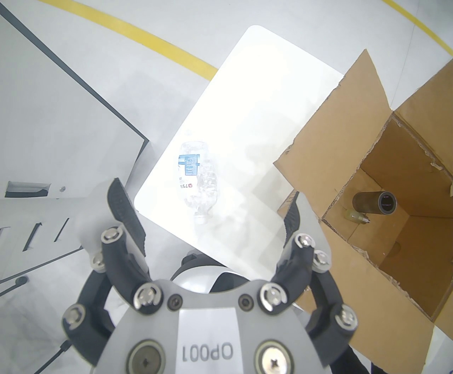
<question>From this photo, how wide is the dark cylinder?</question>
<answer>5cm.</answer>
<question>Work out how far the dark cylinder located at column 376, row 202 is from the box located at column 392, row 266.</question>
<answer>18cm.</answer>
